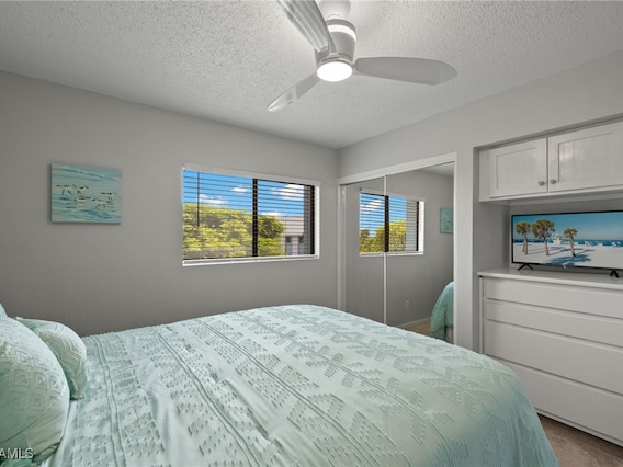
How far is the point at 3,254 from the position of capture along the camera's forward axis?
2198 millimetres

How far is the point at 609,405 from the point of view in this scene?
2009 millimetres

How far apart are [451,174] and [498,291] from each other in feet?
3.62

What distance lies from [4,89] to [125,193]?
1.01 meters

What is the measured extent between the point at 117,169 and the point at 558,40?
3253 mm

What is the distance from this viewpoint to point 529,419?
1.28m

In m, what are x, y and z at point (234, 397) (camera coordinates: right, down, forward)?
(-0.29, 0.62, 1.16)

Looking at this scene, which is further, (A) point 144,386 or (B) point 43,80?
(B) point 43,80

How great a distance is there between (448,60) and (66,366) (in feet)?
8.61

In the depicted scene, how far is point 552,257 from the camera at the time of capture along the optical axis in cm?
263

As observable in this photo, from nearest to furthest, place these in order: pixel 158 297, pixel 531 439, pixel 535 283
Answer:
pixel 531 439
pixel 535 283
pixel 158 297

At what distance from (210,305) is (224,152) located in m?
1.56

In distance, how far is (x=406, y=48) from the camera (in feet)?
6.36

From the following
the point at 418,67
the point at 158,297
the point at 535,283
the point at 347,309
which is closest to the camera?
the point at 418,67

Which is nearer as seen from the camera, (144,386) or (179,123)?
(144,386)

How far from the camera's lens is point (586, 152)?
2155 millimetres

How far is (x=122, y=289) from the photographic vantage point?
2640 millimetres

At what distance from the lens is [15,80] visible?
223cm

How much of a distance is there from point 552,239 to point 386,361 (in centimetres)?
214

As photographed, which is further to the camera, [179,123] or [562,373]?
[179,123]

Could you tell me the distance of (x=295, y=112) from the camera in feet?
9.62

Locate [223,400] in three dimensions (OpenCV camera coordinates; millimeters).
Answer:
(-325, 615, 1137)

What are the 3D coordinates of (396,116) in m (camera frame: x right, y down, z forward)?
(0.83, -1.14, 3.05)
